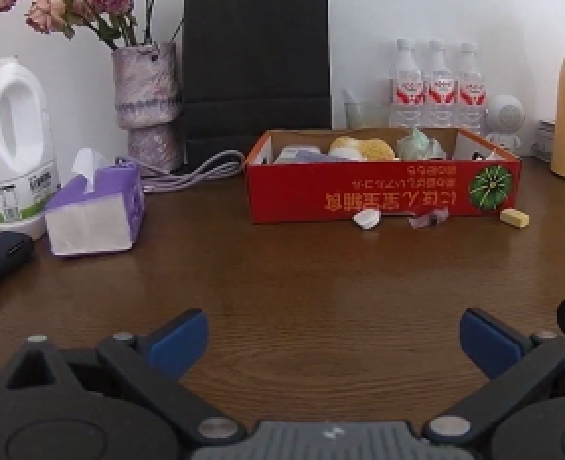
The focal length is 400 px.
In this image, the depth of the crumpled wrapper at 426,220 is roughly 42.7 cm.
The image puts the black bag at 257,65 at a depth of 61.1 cm.
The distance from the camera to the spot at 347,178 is 42.9 cm.
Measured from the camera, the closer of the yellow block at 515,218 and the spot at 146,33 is the yellow block at 515,218.
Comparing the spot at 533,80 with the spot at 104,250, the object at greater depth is the spot at 533,80.
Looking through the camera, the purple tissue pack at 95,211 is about 38.9 cm away.
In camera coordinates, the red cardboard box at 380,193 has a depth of 43.4 cm.
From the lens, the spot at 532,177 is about 57.3 cm away.
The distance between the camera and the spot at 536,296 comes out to 27.7 cm.
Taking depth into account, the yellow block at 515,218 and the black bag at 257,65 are 45.5 cm apart.
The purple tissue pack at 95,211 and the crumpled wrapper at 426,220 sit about 36.3 cm from each other.
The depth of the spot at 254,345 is 26.6 cm.
